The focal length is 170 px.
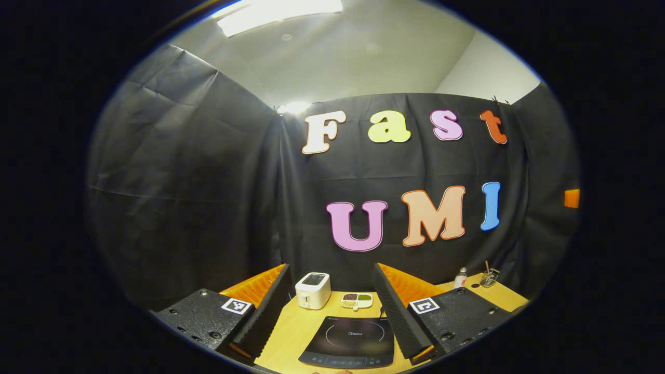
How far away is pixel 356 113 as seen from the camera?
942 millimetres

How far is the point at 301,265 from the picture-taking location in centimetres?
87.2

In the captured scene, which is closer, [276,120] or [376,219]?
[376,219]

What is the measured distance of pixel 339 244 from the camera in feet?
2.721

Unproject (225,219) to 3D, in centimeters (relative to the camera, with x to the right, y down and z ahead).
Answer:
(-41.7, 13.8, 53.2)

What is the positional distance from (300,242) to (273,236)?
159mm

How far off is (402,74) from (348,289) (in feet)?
7.963

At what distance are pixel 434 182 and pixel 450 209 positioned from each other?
0.185 meters

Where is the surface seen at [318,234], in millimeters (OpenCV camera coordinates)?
(-82, 283, 873)

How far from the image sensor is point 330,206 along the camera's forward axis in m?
0.875

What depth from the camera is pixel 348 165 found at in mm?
888

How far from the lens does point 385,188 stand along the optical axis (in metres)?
0.811

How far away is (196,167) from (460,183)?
1.162m

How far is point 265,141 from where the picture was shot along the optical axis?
0.853 meters

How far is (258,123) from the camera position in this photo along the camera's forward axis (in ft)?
2.556

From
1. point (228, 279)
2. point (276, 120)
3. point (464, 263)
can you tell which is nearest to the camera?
point (228, 279)

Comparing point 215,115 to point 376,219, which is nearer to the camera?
point 215,115

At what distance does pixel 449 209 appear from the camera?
684mm

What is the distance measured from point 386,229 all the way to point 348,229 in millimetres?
195

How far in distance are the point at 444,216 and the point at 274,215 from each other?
36.37 inches

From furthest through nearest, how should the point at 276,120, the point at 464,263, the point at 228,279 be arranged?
the point at 276,120 → the point at 464,263 → the point at 228,279

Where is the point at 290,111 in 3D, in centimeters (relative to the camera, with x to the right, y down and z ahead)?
(-31.8, -63.4, 106.2)

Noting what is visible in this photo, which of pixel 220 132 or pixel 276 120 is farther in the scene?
pixel 276 120
